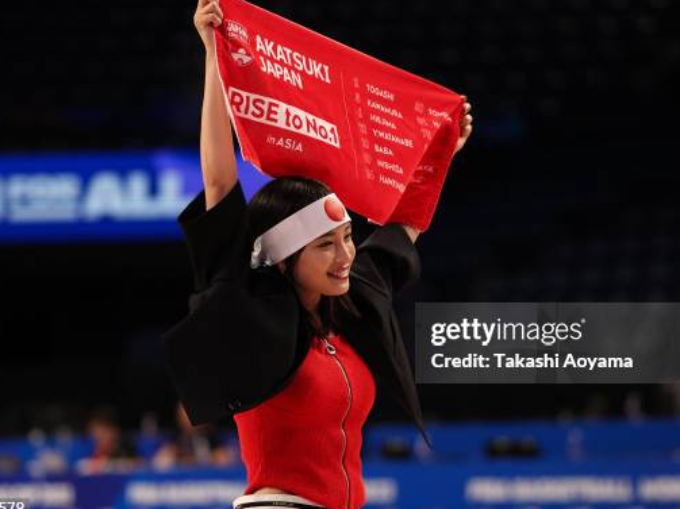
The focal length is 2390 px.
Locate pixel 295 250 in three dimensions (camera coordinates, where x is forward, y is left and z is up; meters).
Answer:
(5.46, 0.10, 0.01)

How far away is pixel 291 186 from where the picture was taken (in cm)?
561

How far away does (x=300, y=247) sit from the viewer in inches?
215

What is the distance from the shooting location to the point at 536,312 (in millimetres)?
7098

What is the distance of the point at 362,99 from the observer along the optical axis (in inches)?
261

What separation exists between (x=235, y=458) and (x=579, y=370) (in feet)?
29.1

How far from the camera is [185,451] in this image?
16.1 meters

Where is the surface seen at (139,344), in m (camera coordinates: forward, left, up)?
(25.96, 2.18, -0.98)

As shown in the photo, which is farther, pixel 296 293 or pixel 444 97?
pixel 444 97

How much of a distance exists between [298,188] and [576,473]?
7.55 metres

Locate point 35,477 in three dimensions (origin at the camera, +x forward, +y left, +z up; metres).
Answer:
(12.45, 1.59, -1.16)

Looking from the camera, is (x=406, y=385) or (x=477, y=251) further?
(x=477, y=251)

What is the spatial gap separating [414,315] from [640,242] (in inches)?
666

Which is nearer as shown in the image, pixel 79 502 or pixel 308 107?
pixel 308 107

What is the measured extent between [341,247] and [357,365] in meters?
0.35

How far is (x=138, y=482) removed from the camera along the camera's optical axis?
43.0 feet

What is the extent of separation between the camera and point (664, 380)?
7.14m

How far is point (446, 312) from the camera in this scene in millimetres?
7123

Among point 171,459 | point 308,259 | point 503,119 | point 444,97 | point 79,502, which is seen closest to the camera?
point 308,259

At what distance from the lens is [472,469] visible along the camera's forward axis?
1310cm

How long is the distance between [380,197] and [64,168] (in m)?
16.5

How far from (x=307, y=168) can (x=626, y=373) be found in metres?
1.61

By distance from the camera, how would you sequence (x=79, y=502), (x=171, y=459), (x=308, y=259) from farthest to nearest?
(x=171, y=459)
(x=79, y=502)
(x=308, y=259)
